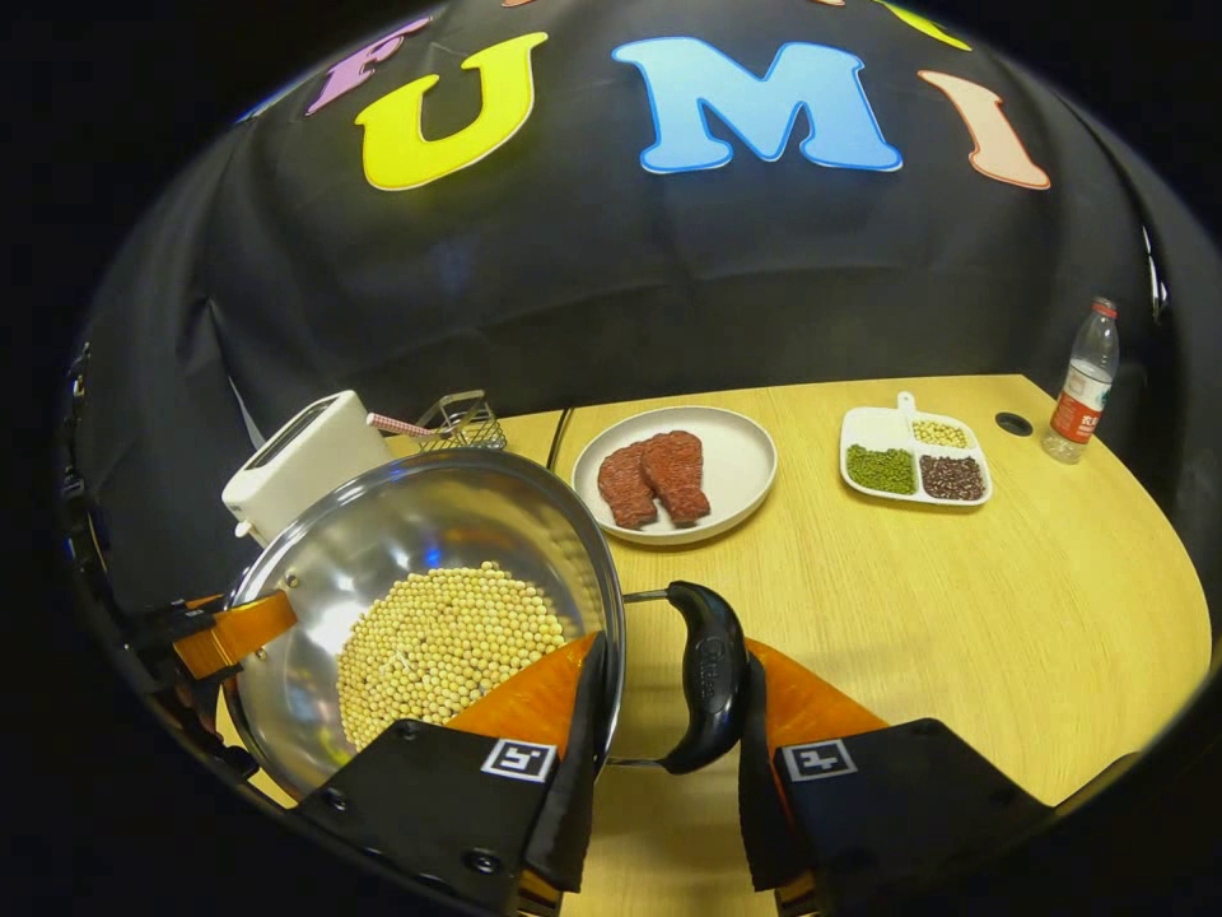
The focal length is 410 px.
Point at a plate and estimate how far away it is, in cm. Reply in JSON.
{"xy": [740, 450], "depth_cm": 44.4}
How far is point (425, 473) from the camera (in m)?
0.229
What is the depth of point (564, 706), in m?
0.088
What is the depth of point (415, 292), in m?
0.501
